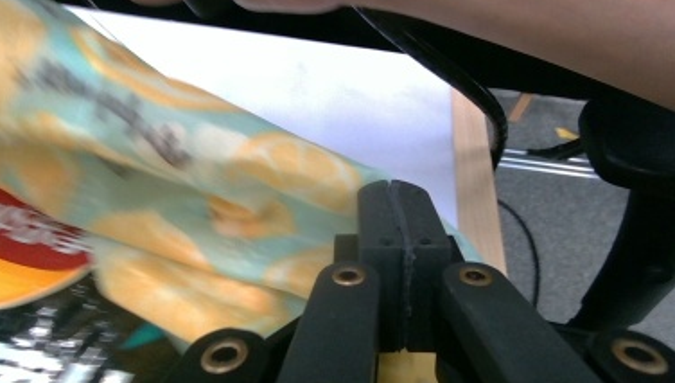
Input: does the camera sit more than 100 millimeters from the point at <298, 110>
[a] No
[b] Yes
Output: [b]
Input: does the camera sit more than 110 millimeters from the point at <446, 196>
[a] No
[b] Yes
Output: [b]
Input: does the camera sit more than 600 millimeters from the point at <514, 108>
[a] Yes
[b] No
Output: [a]
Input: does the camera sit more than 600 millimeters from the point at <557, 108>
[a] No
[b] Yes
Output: [b]
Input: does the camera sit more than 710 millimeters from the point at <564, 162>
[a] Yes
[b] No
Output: [a]
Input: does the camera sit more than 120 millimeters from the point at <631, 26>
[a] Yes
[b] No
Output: [a]
